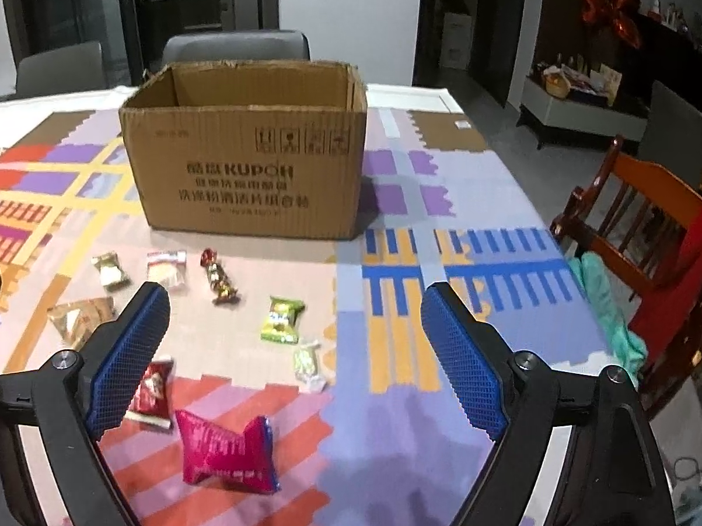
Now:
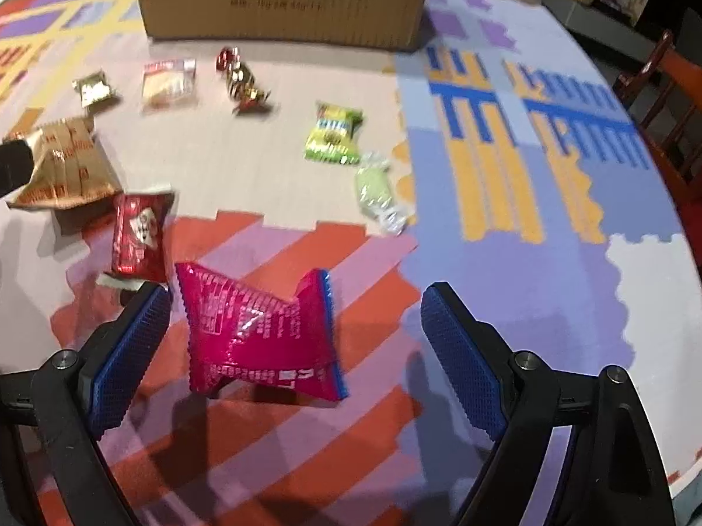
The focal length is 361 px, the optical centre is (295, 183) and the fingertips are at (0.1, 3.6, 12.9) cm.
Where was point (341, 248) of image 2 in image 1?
[281, 401]
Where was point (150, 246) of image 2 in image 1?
[159, 397]
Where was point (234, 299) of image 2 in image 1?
[208, 432]
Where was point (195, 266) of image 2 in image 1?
[187, 412]
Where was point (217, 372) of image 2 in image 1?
[198, 470]
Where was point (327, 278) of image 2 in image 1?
[267, 421]
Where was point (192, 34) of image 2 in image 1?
[182, 227]
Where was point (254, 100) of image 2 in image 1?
[226, 295]
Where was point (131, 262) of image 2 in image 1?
[146, 405]
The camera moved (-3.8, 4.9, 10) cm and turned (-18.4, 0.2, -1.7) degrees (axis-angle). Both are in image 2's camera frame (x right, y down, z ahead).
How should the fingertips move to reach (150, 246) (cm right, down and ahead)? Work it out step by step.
Same point in image 1: (159, 397)
Lens distortion: too large to triangulate
Estimated depth ≈ 15.9 cm
Right of the camera ≈ -6.8 cm
Down from the camera ≈ 3.0 cm
From the fingertips = (right, down, depth) - fingertips = (-6.8, 3.0, 15.9) - (0.1, 3.6, 12.9) = (-6.9, -0.6, 3.0) cm
Between the fingers? no
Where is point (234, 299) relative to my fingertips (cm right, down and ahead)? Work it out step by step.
Same point in image 1: (208, 432)
Lens distortion: too large to triangulate
Estimated depth ≈ 12.8 cm
Right of the camera ≈ -2.2 cm
Down from the camera ≈ 4.3 cm
From the fingertips = (right, down, depth) - fingertips = (-2.2, 4.3, 12.8) - (0.1, 3.6, 12.9) = (-2.3, 0.7, -0.1) cm
Between the fingers? maybe
